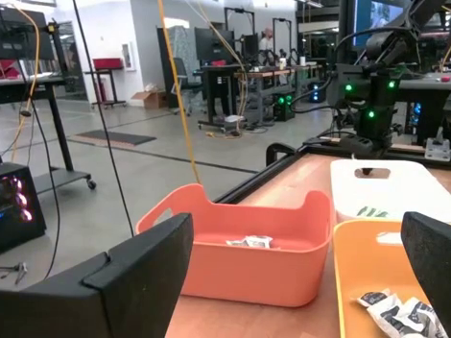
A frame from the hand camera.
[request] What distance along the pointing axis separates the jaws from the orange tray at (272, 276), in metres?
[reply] Approx. 0.135m.
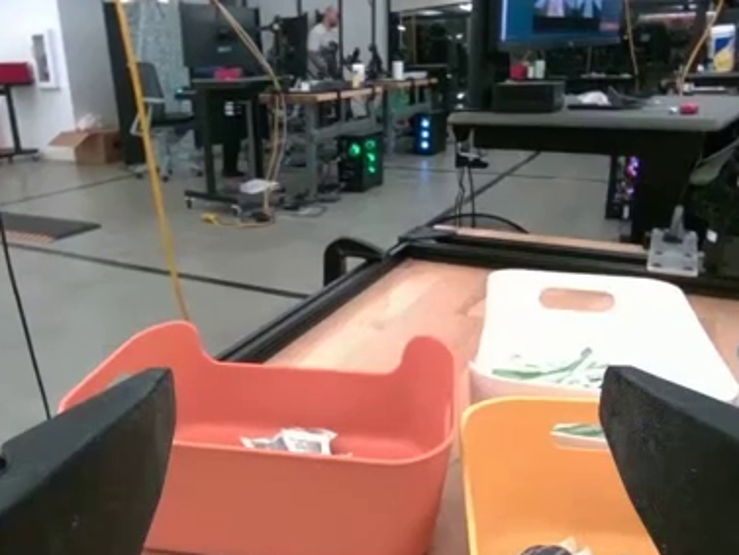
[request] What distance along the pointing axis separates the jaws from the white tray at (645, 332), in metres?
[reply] Approx. 0.311m.
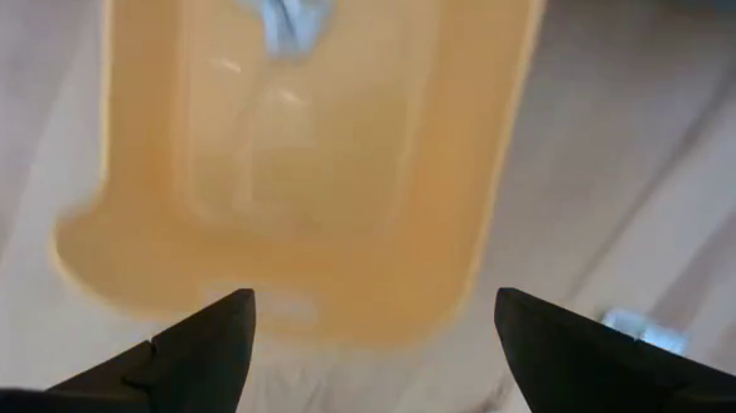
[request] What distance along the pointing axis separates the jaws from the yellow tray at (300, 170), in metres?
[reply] Approx. 0.100m.
